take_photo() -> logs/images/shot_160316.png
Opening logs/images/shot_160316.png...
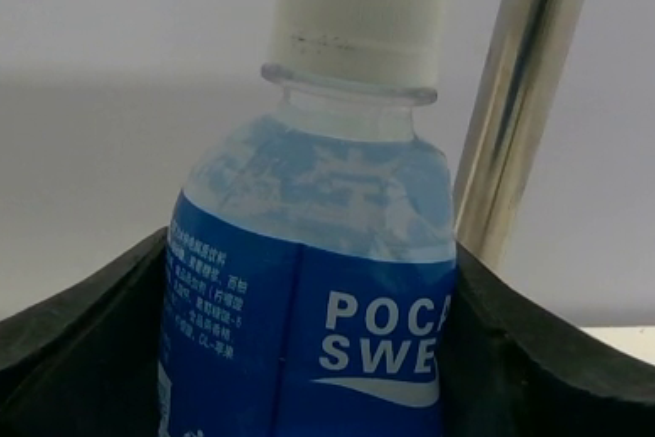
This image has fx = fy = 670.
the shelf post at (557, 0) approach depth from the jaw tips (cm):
8.2
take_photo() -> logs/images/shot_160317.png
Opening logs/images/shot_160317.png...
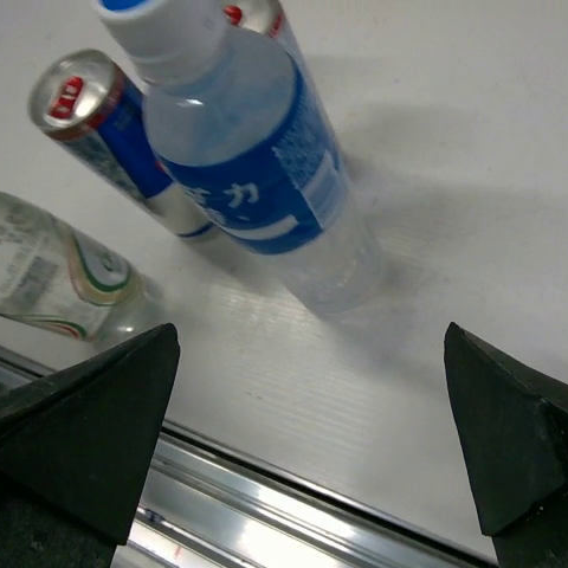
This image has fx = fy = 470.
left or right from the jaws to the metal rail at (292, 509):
left
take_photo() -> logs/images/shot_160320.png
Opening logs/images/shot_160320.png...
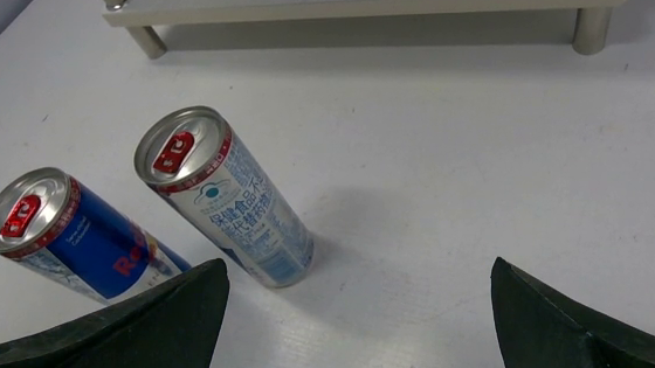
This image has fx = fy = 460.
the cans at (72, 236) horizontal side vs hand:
left
